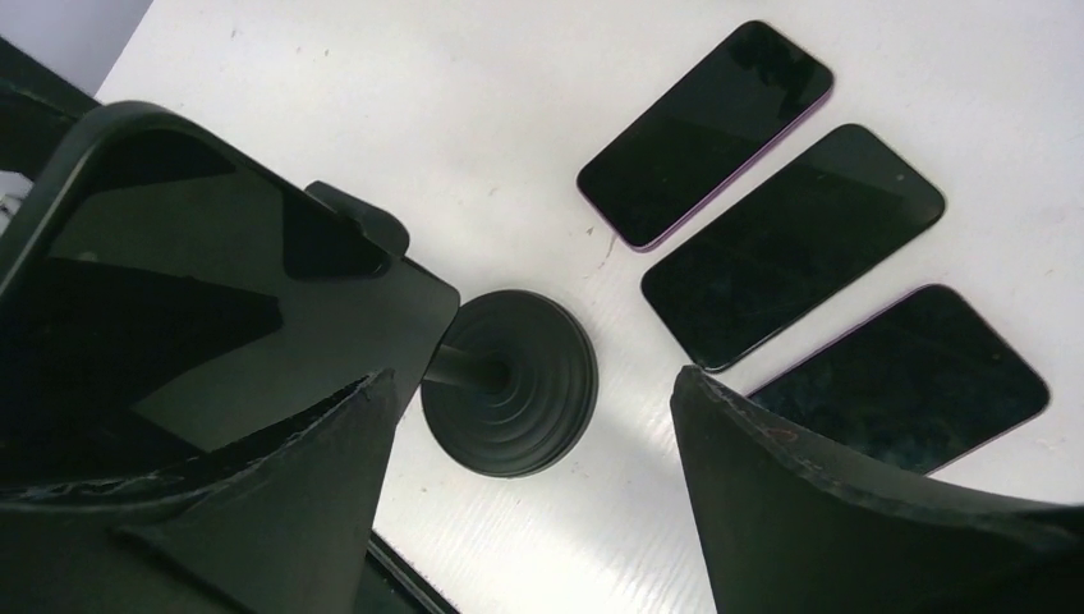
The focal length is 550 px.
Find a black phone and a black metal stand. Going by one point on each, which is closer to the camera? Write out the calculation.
Black phone: pixel (919, 386), depth ≈ 25.4 cm
Black metal stand: pixel (509, 386), depth ≈ 32.7 cm
Depths: 25.4 < 32.7
Answer: black phone
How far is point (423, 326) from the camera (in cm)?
21.2
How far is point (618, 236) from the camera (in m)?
0.335
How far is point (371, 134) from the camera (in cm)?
43.4
